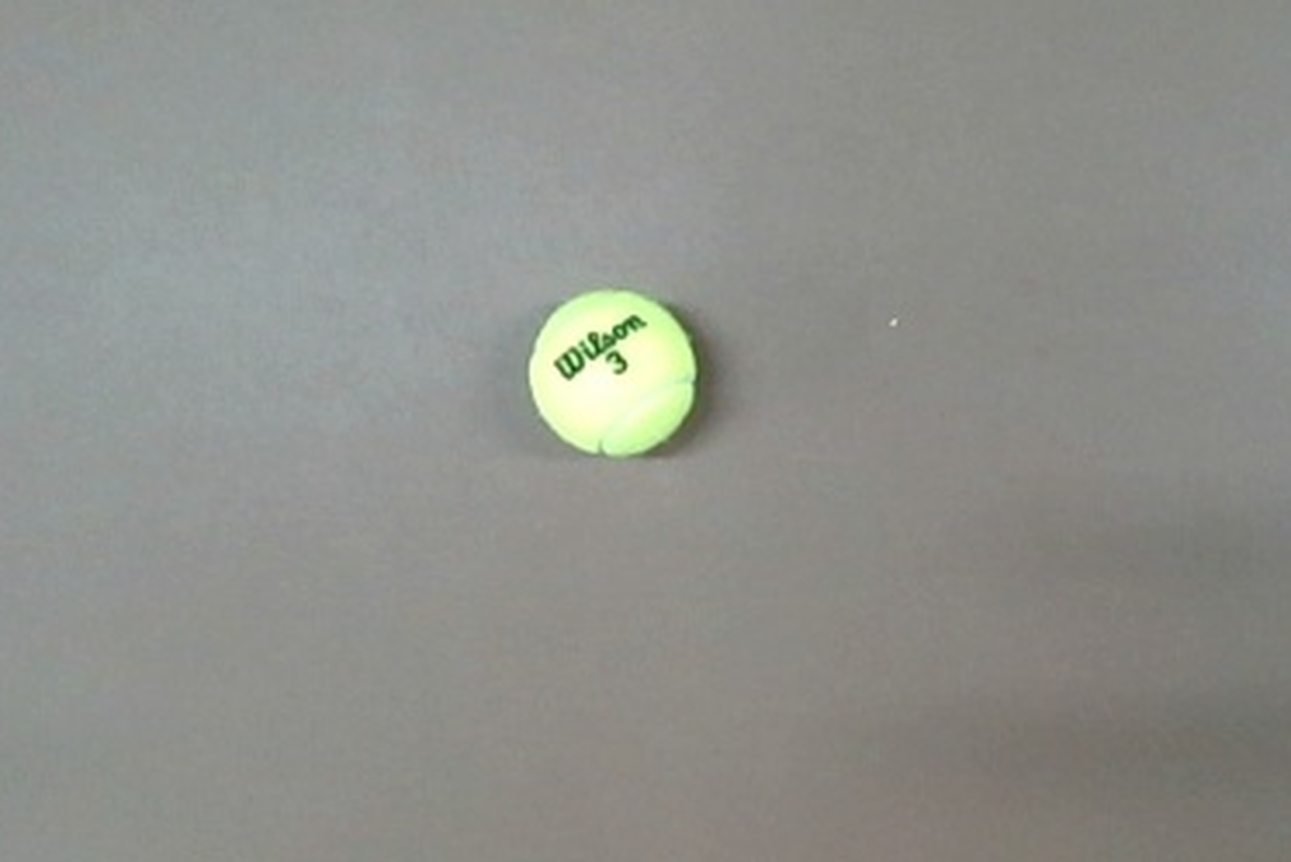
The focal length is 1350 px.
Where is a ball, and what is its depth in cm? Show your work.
Location: (614, 354)
Edges: (612, 292), (612, 455)
Apparent size = 455 - 292 = 163 px
True size ≈ 6.6 cm
Depth = focal length × true size / apparent size = 1350 × 6.6 / 163 = 54.7 cm
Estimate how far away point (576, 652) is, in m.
0.62
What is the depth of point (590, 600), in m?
0.62
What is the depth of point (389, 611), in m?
0.62
